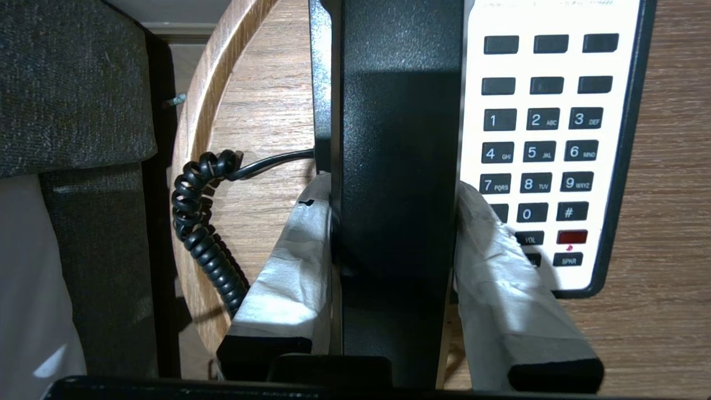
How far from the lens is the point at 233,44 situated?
206 mm

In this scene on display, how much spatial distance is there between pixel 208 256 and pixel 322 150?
0.092 m

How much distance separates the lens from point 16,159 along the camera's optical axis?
1.309 feet

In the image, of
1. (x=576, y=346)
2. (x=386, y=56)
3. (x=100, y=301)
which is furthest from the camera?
(x=100, y=301)

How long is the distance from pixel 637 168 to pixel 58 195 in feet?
2.134

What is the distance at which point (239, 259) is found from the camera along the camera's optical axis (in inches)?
8.67

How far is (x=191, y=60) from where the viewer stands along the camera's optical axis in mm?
788

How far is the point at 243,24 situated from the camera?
20.4 centimetres

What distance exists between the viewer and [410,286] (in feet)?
0.395

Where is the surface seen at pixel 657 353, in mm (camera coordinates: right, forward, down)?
(196, 234, 97)

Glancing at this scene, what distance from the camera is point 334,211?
0.120 metres

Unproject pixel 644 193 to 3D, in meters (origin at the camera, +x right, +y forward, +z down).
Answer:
(0.174, 0.218, -0.007)

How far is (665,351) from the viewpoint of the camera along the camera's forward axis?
0.768 ft

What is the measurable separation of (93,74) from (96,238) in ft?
0.822

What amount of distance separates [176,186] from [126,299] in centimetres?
57.5

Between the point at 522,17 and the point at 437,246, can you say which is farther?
the point at 522,17

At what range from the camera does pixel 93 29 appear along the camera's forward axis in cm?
52.2

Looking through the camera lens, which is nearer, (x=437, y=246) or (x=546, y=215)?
(x=437, y=246)

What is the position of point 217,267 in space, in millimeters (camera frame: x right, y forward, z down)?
(-82, 209, 36)

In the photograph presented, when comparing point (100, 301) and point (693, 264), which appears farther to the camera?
point (100, 301)

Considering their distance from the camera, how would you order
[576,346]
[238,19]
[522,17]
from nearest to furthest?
1. [576,346]
2. [522,17]
3. [238,19]

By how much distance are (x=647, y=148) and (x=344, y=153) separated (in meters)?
0.204

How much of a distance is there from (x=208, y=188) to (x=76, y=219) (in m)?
0.455
